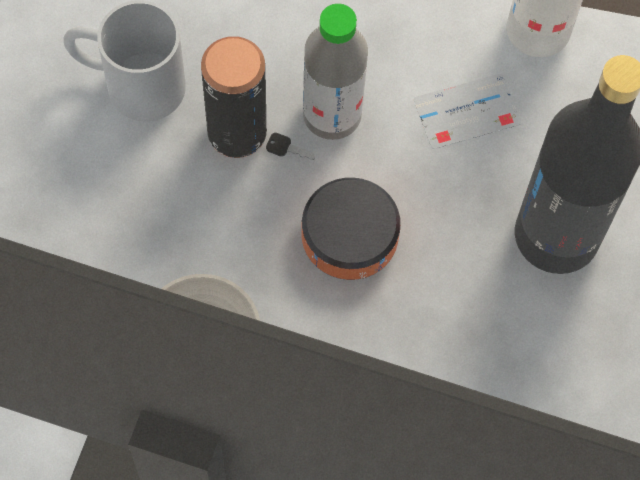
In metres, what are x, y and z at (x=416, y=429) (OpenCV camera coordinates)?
(0.054, 0.107, 0.918)

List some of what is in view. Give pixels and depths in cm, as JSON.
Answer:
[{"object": "can", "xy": [235, 96], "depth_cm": 133.9}]

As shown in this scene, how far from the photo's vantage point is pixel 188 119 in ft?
4.82

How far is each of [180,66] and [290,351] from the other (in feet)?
2.00

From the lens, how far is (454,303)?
1.41 metres

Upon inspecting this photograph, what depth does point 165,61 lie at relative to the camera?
1.38m

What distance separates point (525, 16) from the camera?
57.01 inches

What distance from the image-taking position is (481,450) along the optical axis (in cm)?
91.4

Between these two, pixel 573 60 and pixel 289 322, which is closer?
pixel 289 322

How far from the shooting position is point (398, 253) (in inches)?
56.09

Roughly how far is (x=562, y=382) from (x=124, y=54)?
0.49 metres

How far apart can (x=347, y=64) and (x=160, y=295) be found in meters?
0.53

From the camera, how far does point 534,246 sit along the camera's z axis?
54.77 inches

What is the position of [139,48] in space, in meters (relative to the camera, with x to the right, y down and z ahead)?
(-0.163, -0.173, 1.478)

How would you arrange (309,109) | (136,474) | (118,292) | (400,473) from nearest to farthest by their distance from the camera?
(118,292) < (400,473) < (136,474) < (309,109)

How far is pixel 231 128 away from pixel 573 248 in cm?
30.7

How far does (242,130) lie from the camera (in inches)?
55.15

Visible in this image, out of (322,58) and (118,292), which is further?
(322,58)
